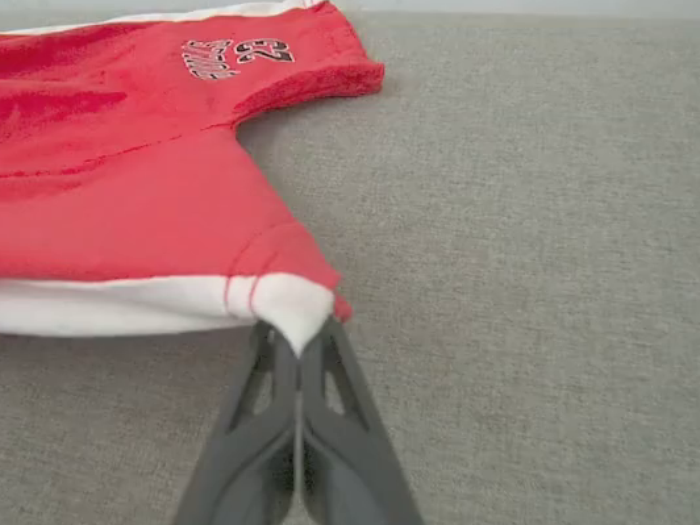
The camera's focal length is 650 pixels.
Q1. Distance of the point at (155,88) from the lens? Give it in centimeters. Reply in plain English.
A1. Around 34cm.

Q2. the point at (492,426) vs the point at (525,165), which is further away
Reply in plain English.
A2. Probably the point at (525,165).

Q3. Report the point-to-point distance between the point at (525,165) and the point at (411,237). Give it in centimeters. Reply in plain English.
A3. The distance is about 7cm.

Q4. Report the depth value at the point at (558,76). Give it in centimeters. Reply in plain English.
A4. The point at (558,76) sits about 35cm away.

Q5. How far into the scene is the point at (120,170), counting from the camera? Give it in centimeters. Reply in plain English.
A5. Roughly 27cm.

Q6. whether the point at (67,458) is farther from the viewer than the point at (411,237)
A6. no

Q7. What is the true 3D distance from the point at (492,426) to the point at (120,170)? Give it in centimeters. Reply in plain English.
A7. I'd say 18cm.

